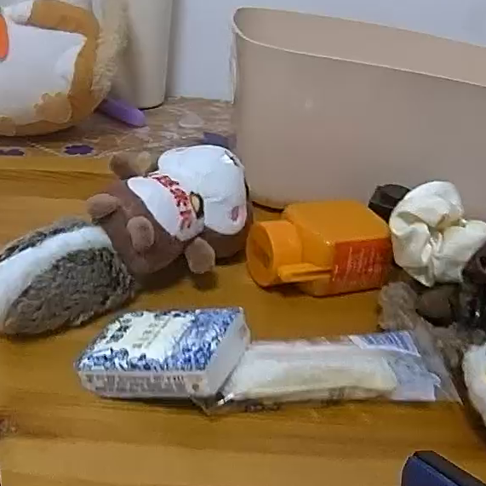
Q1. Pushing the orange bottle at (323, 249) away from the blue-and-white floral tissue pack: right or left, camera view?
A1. right

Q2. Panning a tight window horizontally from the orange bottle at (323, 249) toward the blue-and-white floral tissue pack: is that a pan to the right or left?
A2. left

